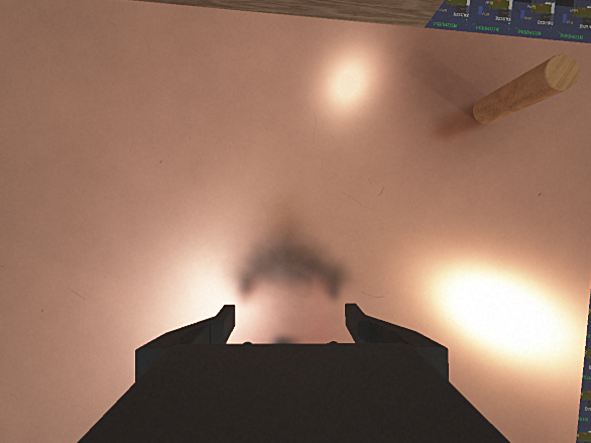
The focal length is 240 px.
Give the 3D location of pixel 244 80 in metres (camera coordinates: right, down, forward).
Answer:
(-0.039, -0.106, 0.171)

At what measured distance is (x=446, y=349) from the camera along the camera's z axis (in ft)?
0.332

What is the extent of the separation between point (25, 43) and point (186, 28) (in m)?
0.118

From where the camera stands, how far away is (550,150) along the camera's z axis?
7.33 inches

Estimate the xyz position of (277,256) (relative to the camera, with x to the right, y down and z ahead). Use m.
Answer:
(-0.014, 0.026, 0.177)

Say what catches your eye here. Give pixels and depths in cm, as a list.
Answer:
- cylinder (528, 89): 14.2 cm

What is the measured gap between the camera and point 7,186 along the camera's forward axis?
0.164 m

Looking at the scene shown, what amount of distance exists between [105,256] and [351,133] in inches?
8.11

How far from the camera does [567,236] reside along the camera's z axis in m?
0.189

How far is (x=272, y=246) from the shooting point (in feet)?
0.581

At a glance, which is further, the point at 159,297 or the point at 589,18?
the point at 589,18

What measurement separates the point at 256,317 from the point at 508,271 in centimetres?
19.5

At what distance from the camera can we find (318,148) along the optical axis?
6.94 inches

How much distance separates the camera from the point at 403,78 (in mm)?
178

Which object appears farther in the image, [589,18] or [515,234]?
[589,18]

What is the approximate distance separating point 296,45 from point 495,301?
0.245 meters

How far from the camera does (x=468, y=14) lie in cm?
111.4
